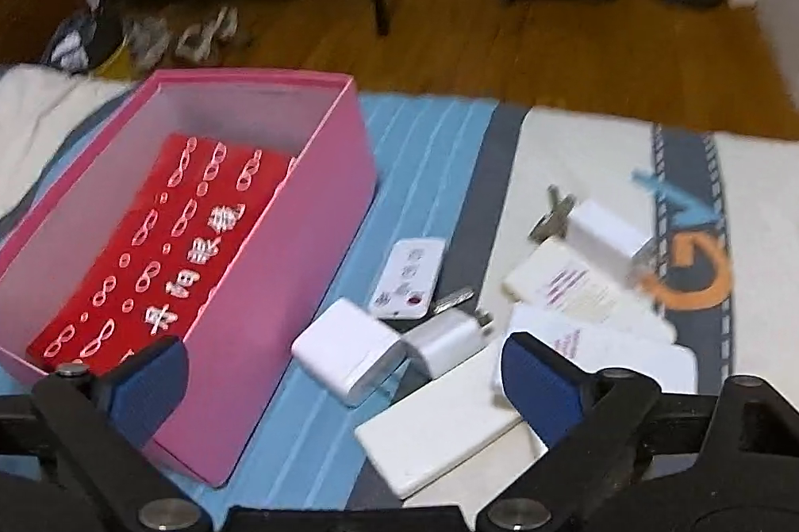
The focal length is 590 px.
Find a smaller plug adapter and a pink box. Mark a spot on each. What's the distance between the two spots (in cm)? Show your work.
Smaller plug adapter: at (450, 335), depth ≈ 34.5 cm
Pink box: at (271, 264), depth ≈ 35.2 cm
Gap across the image ≈ 11.5 cm
Depth gap = 35.2 − 34.5 = 0.7 cm
Distance = √(gap across the image² + depth gap²) = √(11.5² + 0.7²) = 11.5 cm
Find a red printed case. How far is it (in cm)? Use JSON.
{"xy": [160, 264], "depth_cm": 44.8}
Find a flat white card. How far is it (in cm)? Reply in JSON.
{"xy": [442, 434], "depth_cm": 31.7}
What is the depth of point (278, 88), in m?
0.465
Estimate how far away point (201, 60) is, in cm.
153.1
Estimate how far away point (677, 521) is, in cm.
5.0
